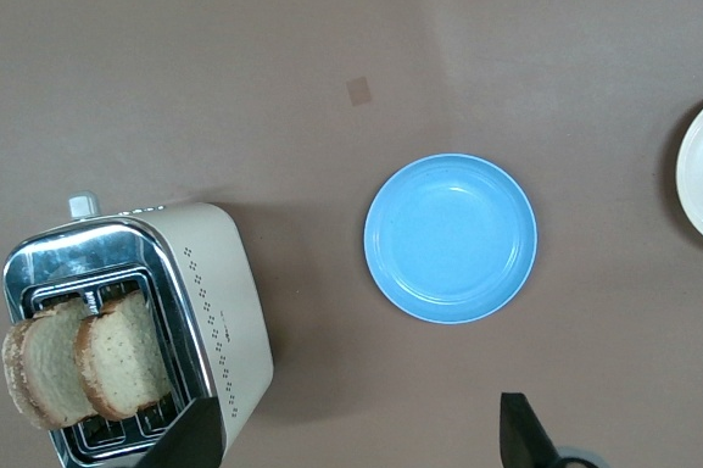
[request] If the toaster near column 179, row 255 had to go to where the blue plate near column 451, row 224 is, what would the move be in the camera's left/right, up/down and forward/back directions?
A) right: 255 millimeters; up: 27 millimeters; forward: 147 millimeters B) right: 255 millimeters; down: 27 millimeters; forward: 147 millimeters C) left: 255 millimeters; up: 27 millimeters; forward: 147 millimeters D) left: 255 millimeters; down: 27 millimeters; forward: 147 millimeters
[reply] A)
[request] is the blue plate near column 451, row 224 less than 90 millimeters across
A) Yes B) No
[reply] B)
